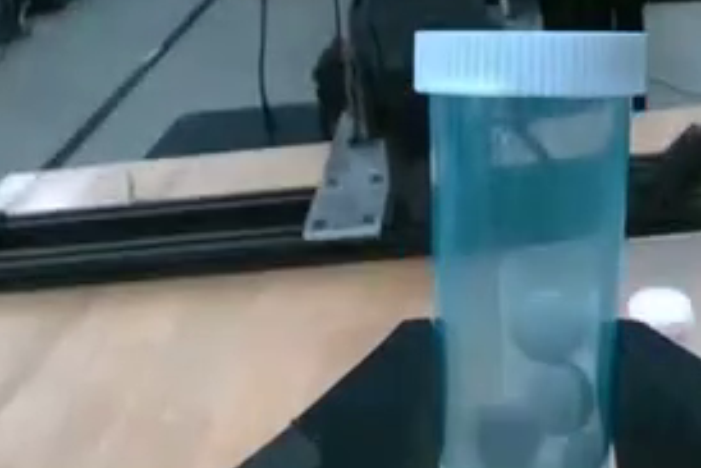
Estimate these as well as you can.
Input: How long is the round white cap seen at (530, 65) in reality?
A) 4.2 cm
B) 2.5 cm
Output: B
